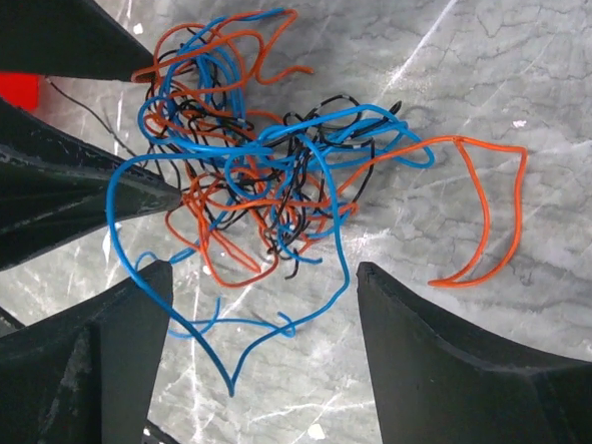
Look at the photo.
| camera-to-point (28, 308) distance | 14.0 inches |
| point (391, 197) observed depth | 7.6 inches |
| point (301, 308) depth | 8.9 inches |
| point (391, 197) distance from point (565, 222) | 2.6 inches |
